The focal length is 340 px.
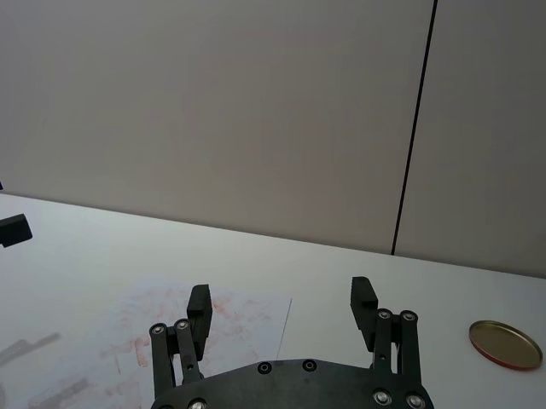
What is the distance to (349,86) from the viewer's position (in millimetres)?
462

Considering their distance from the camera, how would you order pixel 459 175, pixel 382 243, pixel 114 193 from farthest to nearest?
pixel 114 193
pixel 382 243
pixel 459 175

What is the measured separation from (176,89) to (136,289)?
30.9cm

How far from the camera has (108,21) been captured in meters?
0.517

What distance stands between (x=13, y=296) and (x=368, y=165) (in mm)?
503

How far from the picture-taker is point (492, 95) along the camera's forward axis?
0.419 meters

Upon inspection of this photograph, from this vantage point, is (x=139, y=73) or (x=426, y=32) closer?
(x=426, y=32)

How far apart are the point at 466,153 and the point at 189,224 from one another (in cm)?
45.4

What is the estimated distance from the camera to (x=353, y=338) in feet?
1.208

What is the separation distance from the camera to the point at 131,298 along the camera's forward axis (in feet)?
1.377

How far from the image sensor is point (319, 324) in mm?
388

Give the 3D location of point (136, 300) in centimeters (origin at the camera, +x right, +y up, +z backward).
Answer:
(-16.8, -11.9, -41.7)

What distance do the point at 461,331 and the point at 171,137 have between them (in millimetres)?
499

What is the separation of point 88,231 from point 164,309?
0.268 metres

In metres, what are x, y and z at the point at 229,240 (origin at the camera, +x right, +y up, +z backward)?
(-0.069, -0.059, -0.557)

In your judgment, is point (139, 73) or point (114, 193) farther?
point (114, 193)

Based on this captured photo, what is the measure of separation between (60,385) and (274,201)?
0.365 m

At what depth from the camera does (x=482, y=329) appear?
1.236ft

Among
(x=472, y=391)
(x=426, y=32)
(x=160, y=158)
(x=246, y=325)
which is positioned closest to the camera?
(x=472, y=391)

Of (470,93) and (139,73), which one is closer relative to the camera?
(470,93)

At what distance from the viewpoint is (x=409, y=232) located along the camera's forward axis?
0.516m

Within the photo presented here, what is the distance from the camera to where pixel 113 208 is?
0.654m

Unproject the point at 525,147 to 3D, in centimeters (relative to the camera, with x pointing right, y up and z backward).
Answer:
(32.7, 7.4, -43.0)
